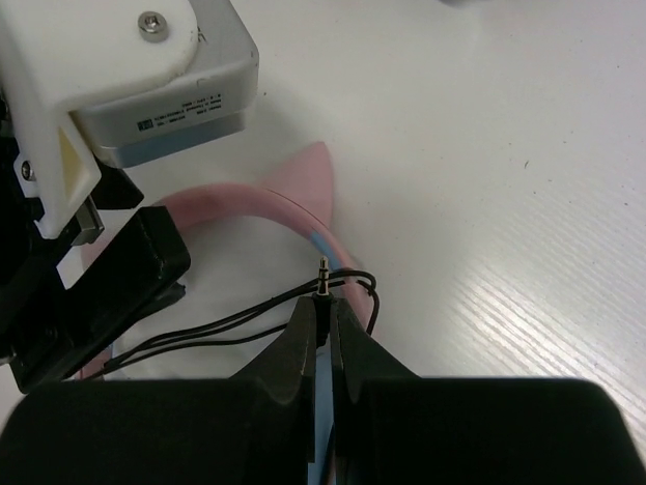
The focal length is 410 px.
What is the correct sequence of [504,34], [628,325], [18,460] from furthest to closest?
[504,34] > [628,325] > [18,460]

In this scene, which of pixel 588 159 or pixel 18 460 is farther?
pixel 588 159

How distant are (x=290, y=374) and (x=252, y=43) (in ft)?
0.24

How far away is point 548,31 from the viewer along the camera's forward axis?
208mm

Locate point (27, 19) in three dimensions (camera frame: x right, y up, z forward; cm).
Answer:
(-5.4, 4.1, 7.6)

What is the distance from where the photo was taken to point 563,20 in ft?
0.68

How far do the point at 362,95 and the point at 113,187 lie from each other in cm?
14.6

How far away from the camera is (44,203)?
106 mm

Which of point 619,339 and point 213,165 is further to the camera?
point 213,165

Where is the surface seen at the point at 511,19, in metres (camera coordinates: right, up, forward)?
(0.100, 0.118, 0.213)

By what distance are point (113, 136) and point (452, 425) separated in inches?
3.62

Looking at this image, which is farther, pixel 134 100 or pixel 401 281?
pixel 401 281

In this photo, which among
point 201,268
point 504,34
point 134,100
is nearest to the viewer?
point 134,100

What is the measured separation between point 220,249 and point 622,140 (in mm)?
221

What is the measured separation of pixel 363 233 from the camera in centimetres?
22.5

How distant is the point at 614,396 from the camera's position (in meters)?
0.19

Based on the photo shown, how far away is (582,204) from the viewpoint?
197 mm

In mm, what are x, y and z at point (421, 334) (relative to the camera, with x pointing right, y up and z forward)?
(52, -48, 212)

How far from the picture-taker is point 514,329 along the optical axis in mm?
201

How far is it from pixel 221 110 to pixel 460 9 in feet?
0.60

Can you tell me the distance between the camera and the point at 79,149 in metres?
0.10

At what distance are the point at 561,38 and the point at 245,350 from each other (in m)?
0.24

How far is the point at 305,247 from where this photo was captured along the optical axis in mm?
232
